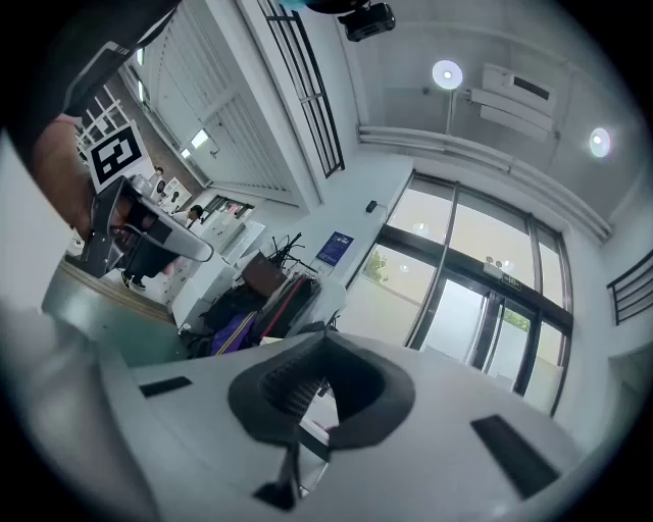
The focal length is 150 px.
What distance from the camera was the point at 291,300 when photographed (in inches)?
51.09

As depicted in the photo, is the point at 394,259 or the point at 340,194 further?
the point at 340,194

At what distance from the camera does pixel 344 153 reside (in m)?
2.713

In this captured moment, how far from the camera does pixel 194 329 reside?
4.407 feet

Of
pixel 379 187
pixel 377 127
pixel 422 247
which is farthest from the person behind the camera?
pixel 377 127

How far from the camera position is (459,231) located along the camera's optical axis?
1.844 metres

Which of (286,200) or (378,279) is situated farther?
(286,200)

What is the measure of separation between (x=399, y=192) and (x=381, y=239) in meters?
0.923

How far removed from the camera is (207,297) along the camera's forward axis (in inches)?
58.40

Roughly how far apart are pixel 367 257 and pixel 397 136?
2.661m

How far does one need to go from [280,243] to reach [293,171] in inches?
39.47

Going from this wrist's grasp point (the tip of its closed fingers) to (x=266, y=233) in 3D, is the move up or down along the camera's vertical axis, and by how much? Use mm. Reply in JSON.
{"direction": "up", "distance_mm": 414}

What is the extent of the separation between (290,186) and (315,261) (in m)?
1.151

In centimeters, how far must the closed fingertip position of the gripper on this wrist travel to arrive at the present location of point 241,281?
137.6

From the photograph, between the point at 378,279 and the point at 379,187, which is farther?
the point at 379,187

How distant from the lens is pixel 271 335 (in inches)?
46.81

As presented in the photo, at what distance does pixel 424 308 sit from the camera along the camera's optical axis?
147.3 cm

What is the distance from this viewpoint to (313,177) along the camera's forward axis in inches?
79.33

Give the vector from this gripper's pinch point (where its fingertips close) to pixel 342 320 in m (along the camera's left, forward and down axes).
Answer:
(-0.209, 1.640, 0.651)

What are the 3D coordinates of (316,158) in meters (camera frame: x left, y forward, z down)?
(0.111, 1.842, -1.368)

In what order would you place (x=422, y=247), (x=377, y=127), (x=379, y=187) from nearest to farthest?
1. (x=422, y=247)
2. (x=379, y=187)
3. (x=377, y=127)

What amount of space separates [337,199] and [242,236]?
4.969ft

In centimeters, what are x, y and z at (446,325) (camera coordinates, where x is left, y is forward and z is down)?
(-132.6, 136.4, 71.1)

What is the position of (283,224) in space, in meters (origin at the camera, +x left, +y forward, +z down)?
(0.662, 2.358, -0.570)

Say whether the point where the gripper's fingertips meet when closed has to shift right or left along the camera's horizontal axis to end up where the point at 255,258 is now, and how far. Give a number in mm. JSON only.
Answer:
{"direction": "left", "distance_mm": 597}

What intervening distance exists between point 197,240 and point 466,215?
3.129m

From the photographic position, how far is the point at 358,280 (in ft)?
6.408
